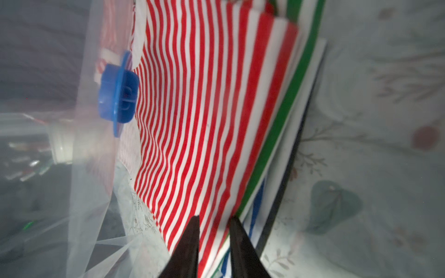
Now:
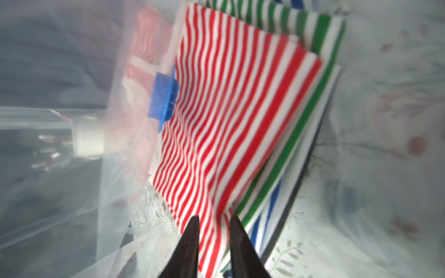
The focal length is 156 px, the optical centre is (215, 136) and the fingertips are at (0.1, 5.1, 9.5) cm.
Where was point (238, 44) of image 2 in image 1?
[204, 21]
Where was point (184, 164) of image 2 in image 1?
[163, 165]
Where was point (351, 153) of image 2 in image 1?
[345, 149]
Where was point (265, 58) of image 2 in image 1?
[232, 32]
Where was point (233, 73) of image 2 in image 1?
[205, 58]
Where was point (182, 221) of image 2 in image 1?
[163, 228]
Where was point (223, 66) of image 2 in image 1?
[192, 50]
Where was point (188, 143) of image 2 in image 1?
[166, 143]
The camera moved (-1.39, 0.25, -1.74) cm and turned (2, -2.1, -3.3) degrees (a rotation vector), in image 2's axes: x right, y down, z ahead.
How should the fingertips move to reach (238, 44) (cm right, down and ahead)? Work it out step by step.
Same point in image 1: (204, 21)
Lens distortion: small
Without the rotation = (204, 21) rotated by (-2, 2.1, 3.3) degrees = (216, 29)
Parallax in x = 216 - 238 = -22 px
Pixels from centre = 216 - 215 = 1 px
Depth = (focal length * move right - pixels from centre * move ahead) / parallax = (156 * (-1.39) - 1 * (-1.74)) / (-22) = (-216.84 - (-1.74)) / (-22) = -215.1 / (-22) = 9.8 cm
Right of the camera: about 1.4 cm
Down from the camera: about -5.4 cm
From the fingertips = (right, down, depth) - fingertips = (1.4, -5.4, 9.8) - (0.1, 5.1, 9.5) = (1.3, -10.5, 0.3) cm
Would the fingertips close on that exact spot? no
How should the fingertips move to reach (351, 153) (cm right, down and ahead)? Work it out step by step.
Same point in image 1: (345, 149)
Lens distortion: small
Without the rotation = (345, 149) rotated by (-2, 2.1, 3.3) degrees = (354, 163)
Parallax in y = 163 - 153 = 10 px
Pixels from centre = 163 - 136 = 27 px
Depth = (focal length * move down - pixels from centre * move ahead) / parallax = (156 * 0.25 - 27 * (-1.74)) / 10 = (39 - (-46.98)) / 10 = 85.98 / 10 = 8.6 cm
Right of the camera = (x - centre x) * depth / focal length = (351 - 215) * 8.6 / 156 = 7.5 cm
Down from the camera = (y - centre y) * depth / focal length = (153 - 136) * 8.6 / 156 = 0.9 cm
From the fingertips = (right, down, depth) - fingertips = (7.5, 0.9, 8.6) - (0.1, 5.1, 9.5) = (7.4, -4.2, -0.9) cm
Would the fingertips close on that exact spot? no
